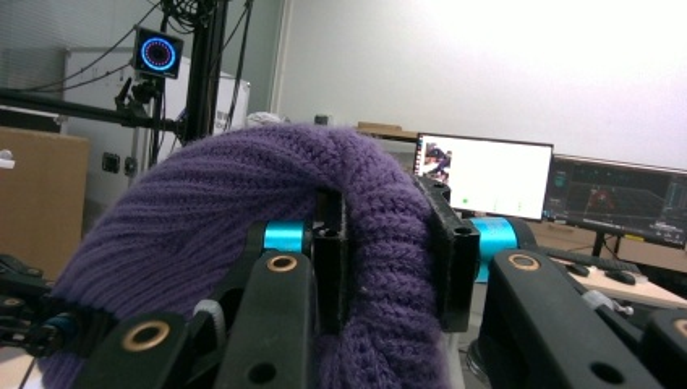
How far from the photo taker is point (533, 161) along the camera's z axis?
1629 mm

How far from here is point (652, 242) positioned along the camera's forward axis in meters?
1.510

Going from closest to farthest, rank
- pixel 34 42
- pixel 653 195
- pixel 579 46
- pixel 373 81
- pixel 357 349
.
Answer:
pixel 357 349, pixel 653 195, pixel 34 42, pixel 579 46, pixel 373 81

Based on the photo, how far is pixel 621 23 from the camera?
262.6 centimetres

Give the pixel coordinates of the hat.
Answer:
(245, 213)

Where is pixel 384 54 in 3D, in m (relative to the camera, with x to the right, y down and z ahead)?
(0.388, -1.321, 3.330)

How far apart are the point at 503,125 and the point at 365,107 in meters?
1.258

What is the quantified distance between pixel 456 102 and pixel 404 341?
3301 mm

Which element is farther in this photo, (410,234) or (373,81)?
(373,81)

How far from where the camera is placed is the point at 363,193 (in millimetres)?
94

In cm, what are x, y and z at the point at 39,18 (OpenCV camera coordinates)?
(-202.1, -116.3, 232.8)

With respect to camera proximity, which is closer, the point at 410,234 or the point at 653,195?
the point at 410,234

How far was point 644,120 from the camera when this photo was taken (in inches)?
102.11

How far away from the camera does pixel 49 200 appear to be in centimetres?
156.3

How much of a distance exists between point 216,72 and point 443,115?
229.9cm

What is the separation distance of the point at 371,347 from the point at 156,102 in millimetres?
1307

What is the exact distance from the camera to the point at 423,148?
1768 mm

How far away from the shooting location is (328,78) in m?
3.564
